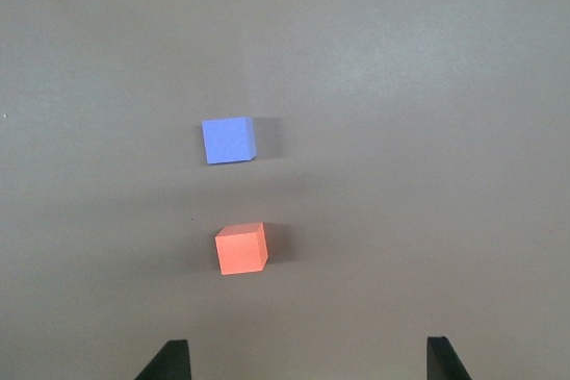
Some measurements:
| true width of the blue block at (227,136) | 6.8 cm. |
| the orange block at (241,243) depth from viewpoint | 58.9 cm. |
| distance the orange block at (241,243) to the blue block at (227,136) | 15.4 cm. |
